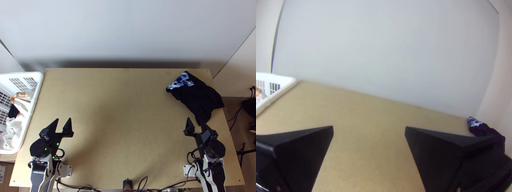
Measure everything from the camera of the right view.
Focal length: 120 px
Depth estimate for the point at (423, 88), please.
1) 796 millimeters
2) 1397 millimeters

1

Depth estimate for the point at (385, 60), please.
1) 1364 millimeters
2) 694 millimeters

2

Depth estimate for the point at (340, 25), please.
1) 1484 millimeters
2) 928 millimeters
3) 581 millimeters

3

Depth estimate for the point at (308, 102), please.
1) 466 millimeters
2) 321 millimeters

2

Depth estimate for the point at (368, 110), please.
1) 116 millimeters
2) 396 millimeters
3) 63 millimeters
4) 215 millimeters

2

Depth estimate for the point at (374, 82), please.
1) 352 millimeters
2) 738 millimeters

2

